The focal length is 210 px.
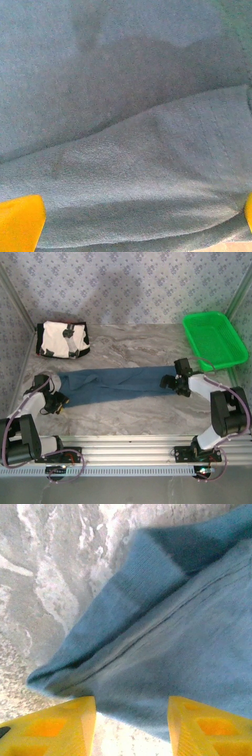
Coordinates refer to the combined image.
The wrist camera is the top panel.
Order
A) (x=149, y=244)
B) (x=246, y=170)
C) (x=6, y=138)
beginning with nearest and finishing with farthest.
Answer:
(x=246, y=170) < (x=149, y=244) < (x=6, y=138)

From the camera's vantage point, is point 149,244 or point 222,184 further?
point 149,244

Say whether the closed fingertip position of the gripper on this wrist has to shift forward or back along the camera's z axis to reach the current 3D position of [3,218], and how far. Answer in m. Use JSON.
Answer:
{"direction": "back", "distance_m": 0.019}

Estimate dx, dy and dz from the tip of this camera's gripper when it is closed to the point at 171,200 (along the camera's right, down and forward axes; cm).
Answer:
(1.2, -0.1, 0.1)

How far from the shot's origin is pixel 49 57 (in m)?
0.111

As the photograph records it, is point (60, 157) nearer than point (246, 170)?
No

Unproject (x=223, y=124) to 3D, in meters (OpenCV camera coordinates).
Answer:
(0.040, -0.001, 0.081)

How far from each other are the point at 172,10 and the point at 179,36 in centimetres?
1.2

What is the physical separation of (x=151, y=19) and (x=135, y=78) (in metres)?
0.027

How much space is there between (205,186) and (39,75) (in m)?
0.101

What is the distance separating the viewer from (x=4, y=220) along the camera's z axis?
7.3 centimetres

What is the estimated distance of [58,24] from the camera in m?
0.106

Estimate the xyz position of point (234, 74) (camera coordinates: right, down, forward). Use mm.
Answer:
(47, -23, 86)

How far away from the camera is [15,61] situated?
0.118 metres

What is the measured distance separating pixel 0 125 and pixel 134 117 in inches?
3.28

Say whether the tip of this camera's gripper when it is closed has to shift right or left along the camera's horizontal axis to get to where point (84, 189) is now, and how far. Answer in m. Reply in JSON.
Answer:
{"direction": "left", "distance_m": 0.029}

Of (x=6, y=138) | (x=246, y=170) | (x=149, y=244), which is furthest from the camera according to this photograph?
(x=6, y=138)

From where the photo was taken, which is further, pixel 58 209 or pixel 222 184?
pixel 58 209

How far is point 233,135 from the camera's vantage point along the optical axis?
0.080 m

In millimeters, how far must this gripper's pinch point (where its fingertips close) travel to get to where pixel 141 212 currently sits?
9

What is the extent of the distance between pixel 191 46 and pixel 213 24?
1.3 cm

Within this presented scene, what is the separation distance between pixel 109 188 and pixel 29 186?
1.79 inches

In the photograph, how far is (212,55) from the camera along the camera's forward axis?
87 mm

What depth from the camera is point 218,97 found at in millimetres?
84

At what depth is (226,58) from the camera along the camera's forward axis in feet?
0.281

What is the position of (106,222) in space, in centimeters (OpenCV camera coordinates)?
(-1.0, 4.8, 10.4)

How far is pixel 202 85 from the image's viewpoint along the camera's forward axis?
90 millimetres
